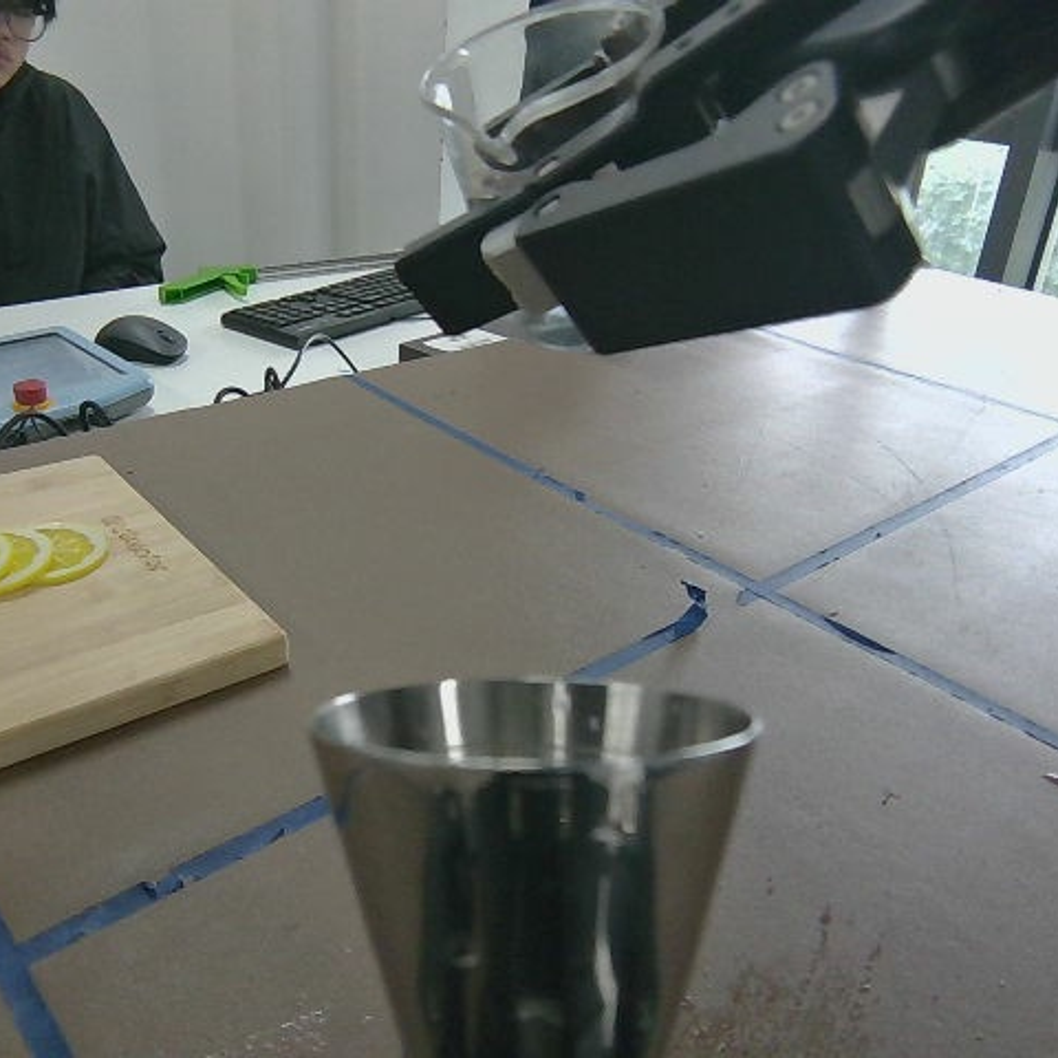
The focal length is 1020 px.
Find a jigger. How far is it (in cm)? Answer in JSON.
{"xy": [536, 825], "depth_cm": 9.7}
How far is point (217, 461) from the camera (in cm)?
66.6
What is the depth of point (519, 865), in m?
0.099
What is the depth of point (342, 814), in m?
0.109
